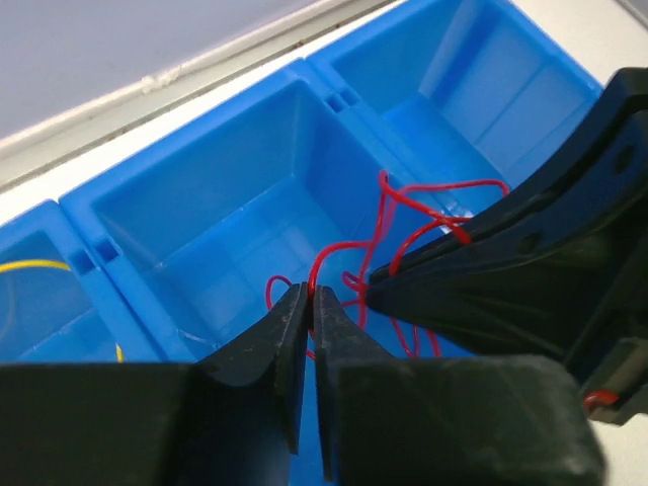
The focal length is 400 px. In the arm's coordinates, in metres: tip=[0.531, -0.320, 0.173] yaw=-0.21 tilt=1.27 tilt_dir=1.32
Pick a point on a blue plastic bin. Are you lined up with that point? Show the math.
Blue plastic bin: at (59, 314)
Going straight down, the gripper lands at: (294, 345)
Offset right in the picture ~ -0.148 m
Offset up in the picture ~ 0.013 m
Picture right, in the arm's axes = (cos(yaw), sin(yaw)) = (cos(-0.21), sin(-0.21)) = (0.978, -0.208)
Picture up, in the arm's axes = (-sin(yaw), cos(yaw)) = (0.208, 0.978)
Move = offset right * picture right + offset up * picture up = -0.148 * (0.978, -0.208) + 0.013 * (0.208, 0.978) = (-0.142, 0.043) m
Target = tip + move = (0.531, -0.320) + (-0.142, 0.043) = (0.389, -0.277) m
Distance to move = sqrt((-0.142)**2 + 0.043**2) = 0.148 m
Lined up (within 0.02 m)? 0.148 >= 0.02, so no
